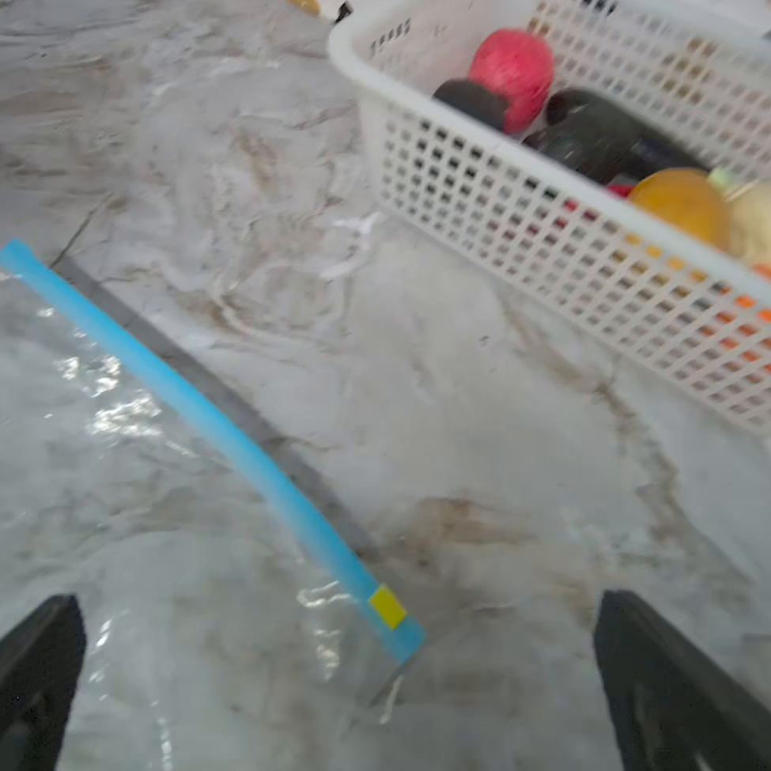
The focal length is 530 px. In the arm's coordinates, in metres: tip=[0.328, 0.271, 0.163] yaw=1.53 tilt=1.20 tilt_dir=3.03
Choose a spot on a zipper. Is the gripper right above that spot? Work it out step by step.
Zipper: at (203, 424)
Spot straight below the gripper: (273, 729)
Gap right in the picture ≈ -0.042 m
Gap up in the picture ≈ 0.106 m
Picture right, in the arm's axes = (cos(yaw), sin(yaw)) = (cos(1.53), sin(1.53)) = (0.041, 0.999)
Picture up, in the arm's axes = (-sin(yaw), cos(yaw)) = (-0.999, 0.041)
Move = gap right × picture right + gap up × picture up = -0.042 × (0.041, 0.999) + 0.106 × (-0.999, 0.041) = (-0.108, -0.038) m
Target = tip + move = (0.328, 0.271) + (-0.108, -0.038) = (0.220, 0.233) m
Length of the move = √((-0.108)² + (-0.038)²) = 0.114 m
Lined up (within 0.02 m)? 0.114 ≥ 0.02, so no
